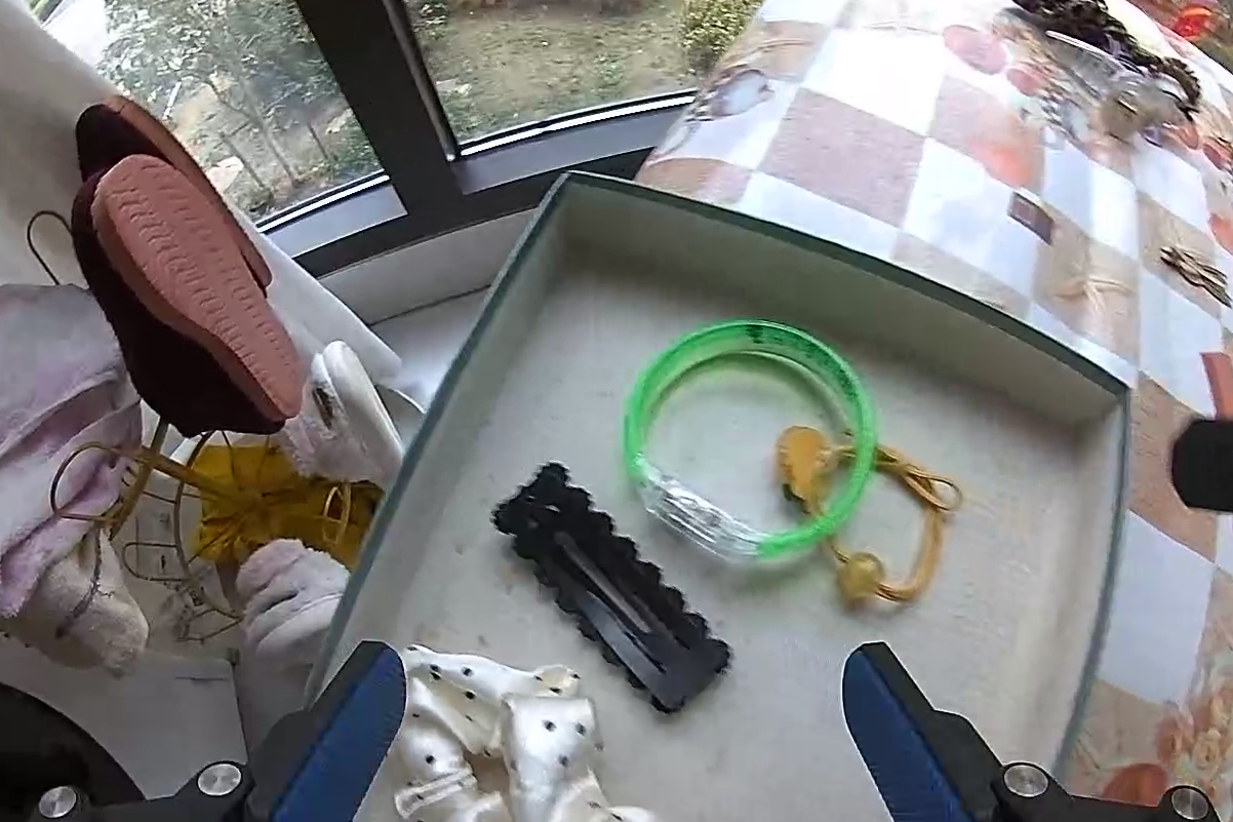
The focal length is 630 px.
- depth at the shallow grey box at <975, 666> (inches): 6.9
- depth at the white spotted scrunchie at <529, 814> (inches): 5.1
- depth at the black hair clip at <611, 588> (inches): 7.3
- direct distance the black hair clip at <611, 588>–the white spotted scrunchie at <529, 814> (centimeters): 7.3
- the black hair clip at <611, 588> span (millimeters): 82
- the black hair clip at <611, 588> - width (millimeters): 27
